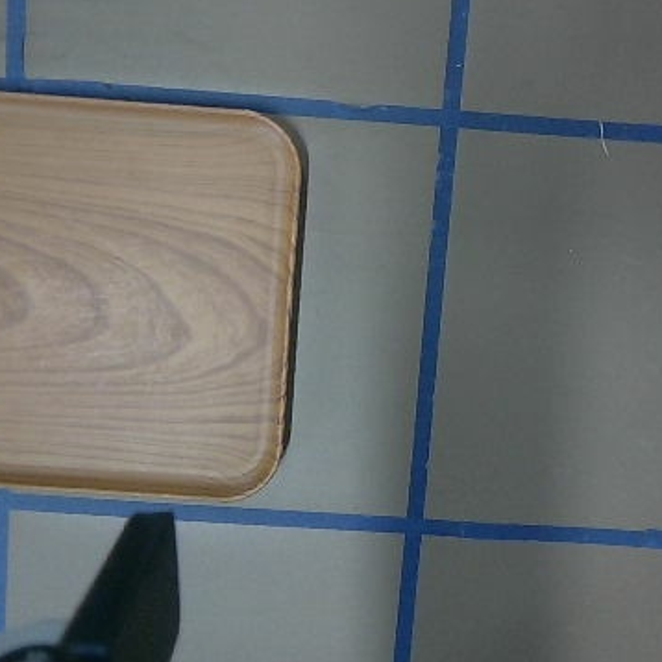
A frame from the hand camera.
Prompt: Does the tray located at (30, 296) lie left or right of the jaws?
[a] right
[b] left
Response: b

Prompt: Project the fingertip-to-tray vector onto the approach axis: how long is it?
[a] 32.7 centimeters
[b] 60.6 centimeters
Response: a

